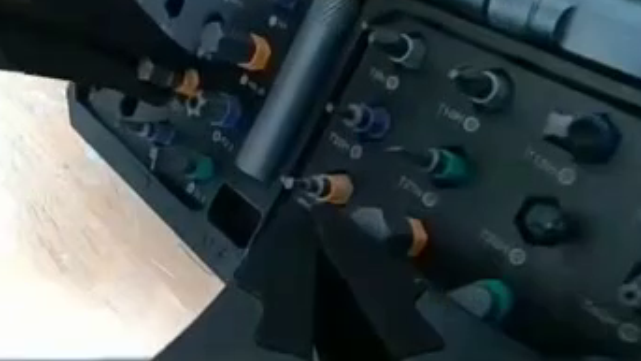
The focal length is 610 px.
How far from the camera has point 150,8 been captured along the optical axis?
163 mm

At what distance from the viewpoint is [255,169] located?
13.2cm

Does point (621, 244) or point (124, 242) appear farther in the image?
point (124, 242)

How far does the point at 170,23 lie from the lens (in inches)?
6.14

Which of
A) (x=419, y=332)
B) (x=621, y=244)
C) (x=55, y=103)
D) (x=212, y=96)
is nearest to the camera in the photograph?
(x=419, y=332)

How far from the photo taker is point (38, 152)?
222mm

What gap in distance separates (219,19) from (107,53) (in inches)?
1.15

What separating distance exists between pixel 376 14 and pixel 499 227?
0.049 meters

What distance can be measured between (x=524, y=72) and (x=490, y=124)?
0.034 feet

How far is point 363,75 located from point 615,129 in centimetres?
4.7

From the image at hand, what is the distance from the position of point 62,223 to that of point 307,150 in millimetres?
117

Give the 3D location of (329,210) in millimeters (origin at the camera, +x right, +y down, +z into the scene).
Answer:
(1, 5, 103)

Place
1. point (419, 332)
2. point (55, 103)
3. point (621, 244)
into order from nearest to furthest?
1. point (419, 332)
2. point (621, 244)
3. point (55, 103)

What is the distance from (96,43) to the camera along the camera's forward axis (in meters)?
0.138

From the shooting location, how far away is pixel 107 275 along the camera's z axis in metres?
0.186

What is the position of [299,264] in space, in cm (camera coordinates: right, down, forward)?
(-0.3, 1.1, 8.0)

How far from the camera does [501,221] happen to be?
106 millimetres

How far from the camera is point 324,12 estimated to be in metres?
0.125

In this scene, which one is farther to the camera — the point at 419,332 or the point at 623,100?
the point at 623,100

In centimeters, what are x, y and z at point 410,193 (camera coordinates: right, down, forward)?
(1.6, 0.2, 11.6)

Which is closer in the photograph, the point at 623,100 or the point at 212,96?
the point at 623,100

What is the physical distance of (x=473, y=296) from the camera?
0.105m

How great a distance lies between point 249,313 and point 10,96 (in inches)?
8.64
